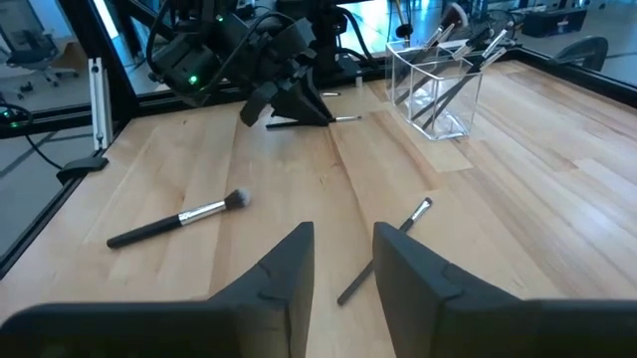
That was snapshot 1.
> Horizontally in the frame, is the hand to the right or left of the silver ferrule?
right
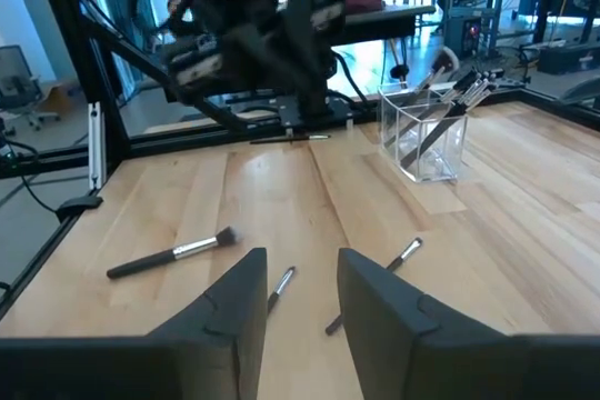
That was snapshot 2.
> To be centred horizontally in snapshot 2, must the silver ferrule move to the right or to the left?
right
